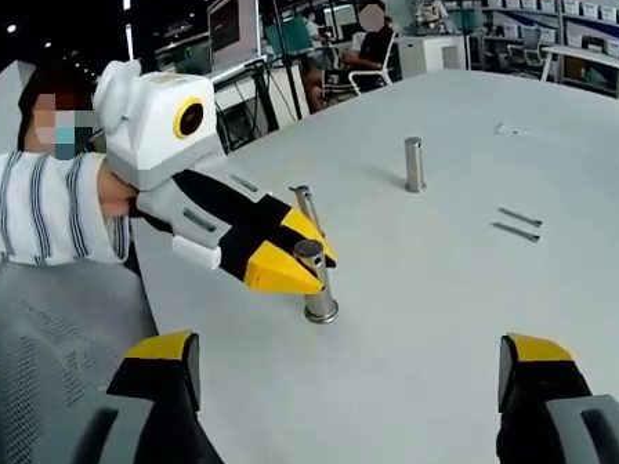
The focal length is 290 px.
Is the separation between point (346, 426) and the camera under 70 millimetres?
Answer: no
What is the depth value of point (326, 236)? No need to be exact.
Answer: 309 millimetres
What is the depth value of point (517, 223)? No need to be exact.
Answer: 244 millimetres
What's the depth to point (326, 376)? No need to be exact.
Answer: 188 millimetres
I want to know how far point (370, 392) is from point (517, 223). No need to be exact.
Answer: 219 millimetres
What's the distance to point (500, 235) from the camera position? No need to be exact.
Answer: 240 millimetres
